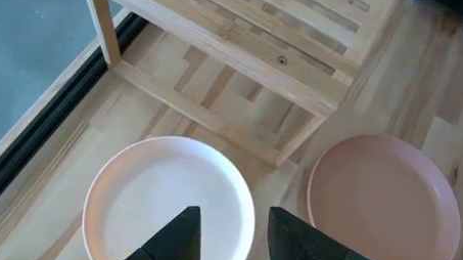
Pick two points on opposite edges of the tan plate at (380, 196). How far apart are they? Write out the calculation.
Real span ~ 18.7 cm
Edges: (318, 161), (458, 239)
Span in pixels = sqrt((458 - 318)**2 + (239 - 161)**2) = 160 px
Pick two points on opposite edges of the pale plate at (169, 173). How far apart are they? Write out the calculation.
Real span ~ 18.6 cm
Edges: (90, 190), (253, 237)
Span in pixels = sqrt((253 - 90)**2 + (237 - 190)**2) = 170 px
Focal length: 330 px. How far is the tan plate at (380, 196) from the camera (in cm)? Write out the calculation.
Depth = focal length * real span / span in pixels = 330 * 18.7 / 160 = 38.6 cm
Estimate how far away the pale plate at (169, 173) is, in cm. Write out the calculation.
Depth = focal length * real span / span in pixels = 330 * 18.6 / 170 = 36.1 cm
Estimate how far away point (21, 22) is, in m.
1.402
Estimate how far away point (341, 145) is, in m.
0.416
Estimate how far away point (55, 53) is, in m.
1.366
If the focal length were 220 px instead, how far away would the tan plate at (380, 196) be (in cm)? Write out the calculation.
Depth = focal length * real span / span in pixels = 220 * 18.7 / 160 = 25.7 cm
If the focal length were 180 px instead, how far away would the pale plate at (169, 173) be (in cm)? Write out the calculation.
Depth = focal length * real span / span in pixels = 180 * 18.6 / 170 = 19.7 cm
